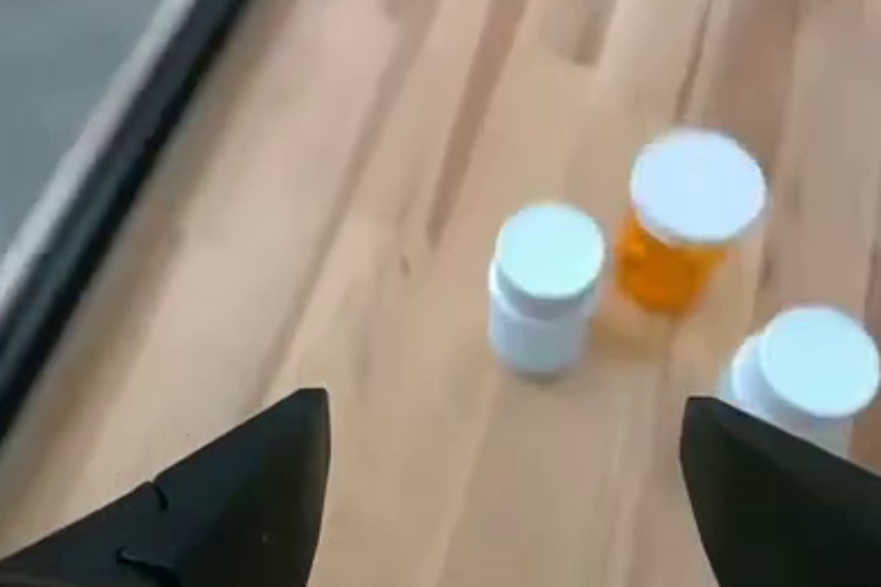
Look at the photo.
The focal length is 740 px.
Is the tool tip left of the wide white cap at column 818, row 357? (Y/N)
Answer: Y
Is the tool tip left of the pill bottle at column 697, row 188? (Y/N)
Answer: Y
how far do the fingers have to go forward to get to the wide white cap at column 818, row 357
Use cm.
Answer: 10.7 centimeters
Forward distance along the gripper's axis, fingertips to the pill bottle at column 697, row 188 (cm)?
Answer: 15.6 centimeters
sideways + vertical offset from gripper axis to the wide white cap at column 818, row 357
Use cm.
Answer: 10.0 centimeters to the right and 3.5 centimeters down
